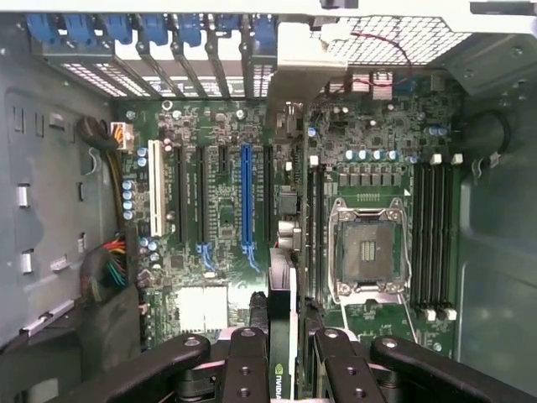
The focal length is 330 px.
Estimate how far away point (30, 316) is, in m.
0.191
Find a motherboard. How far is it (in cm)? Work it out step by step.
Location: (213, 195)
Edge pixels: (124, 207), (413, 215)
Apparent size = sqrt((413 - 124)^2 + (215 - 207)^2) = 289 px
Real size: about 27.2 cm
Distance = focal length * real size / apparent size = 330 * 27.2 / 289 = 31.1 cm
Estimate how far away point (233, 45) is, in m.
0.197
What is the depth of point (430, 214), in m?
0.317
